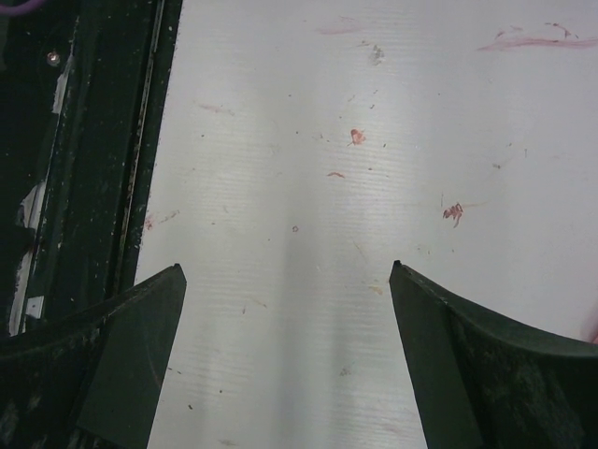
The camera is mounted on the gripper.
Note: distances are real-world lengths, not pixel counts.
Tell me the distance between point column 184, row 285 and point column 229, row 237.
Answer: Looks like 126mm.
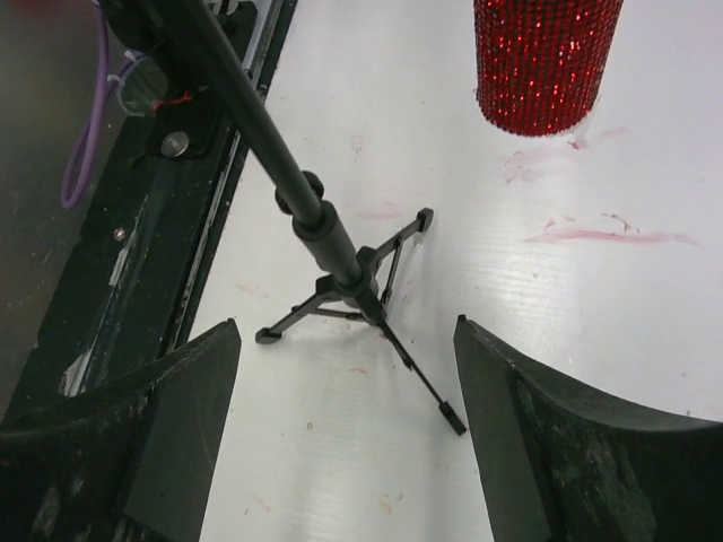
Tell me the distance between point column 46, row 373 and point column 566, row 229.
Answer: Looks like 436mm.
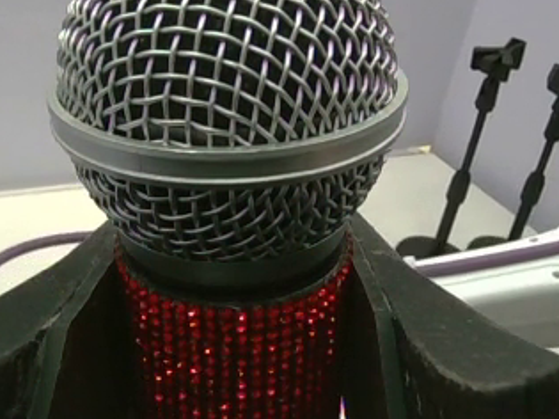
Tell me the distance between point column 212, row 54 and point column 419, row 93.
Answer: Looks like 1203mm.
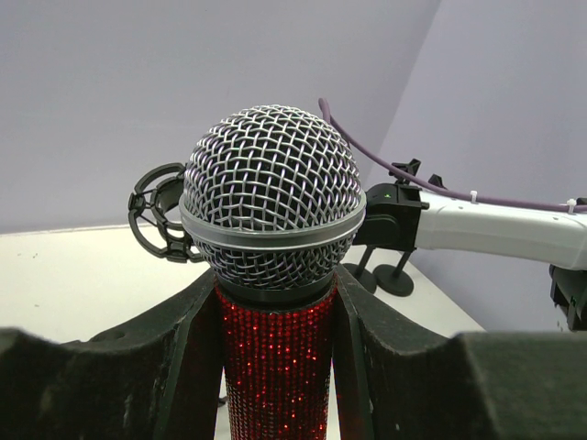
Tell me the distance between point column 401, row 71 and point column 355, row 410.
Answer: Looks like 1073mm.
